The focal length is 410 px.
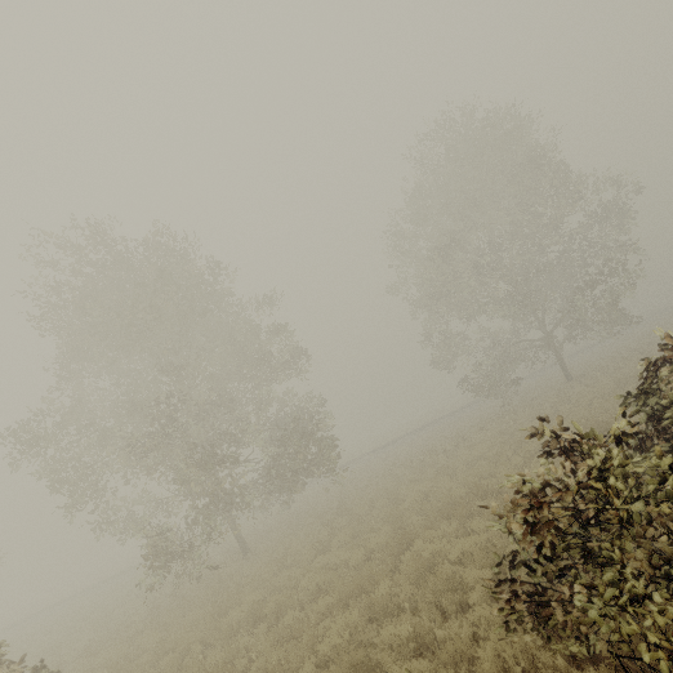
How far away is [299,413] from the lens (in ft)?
74.0

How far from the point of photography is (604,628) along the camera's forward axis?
3.41 meters

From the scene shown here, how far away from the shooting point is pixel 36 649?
21.3 meters

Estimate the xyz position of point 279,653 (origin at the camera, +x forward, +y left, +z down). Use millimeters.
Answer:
(7941, 1138, 6248)

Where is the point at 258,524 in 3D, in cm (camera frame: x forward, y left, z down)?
(2818, 544, 1306)

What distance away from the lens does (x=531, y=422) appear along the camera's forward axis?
1954 centimetres

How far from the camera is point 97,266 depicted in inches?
727

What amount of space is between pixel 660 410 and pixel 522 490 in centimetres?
329

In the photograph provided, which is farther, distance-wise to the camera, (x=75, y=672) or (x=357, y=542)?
(x=75, y=672)

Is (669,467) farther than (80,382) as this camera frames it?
No

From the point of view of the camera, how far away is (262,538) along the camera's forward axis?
22.2 metres

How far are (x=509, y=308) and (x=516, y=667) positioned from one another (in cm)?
2175

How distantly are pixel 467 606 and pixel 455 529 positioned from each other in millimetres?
3564

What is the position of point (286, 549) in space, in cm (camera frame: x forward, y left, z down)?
(1603, 198, 845)

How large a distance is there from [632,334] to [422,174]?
2515 cm

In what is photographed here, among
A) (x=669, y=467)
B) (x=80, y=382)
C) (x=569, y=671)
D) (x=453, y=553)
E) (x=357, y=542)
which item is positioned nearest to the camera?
(x=669, y=467)

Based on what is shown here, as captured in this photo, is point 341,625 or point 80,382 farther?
point 80,382

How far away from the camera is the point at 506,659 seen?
16.8 feet

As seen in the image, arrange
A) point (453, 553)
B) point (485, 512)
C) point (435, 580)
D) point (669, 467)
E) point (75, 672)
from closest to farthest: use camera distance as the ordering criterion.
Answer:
point (669, 467) < point (435, 580) < point (453, 553) < point (485, 512) < point (75, 672)

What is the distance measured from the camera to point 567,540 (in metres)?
4.22
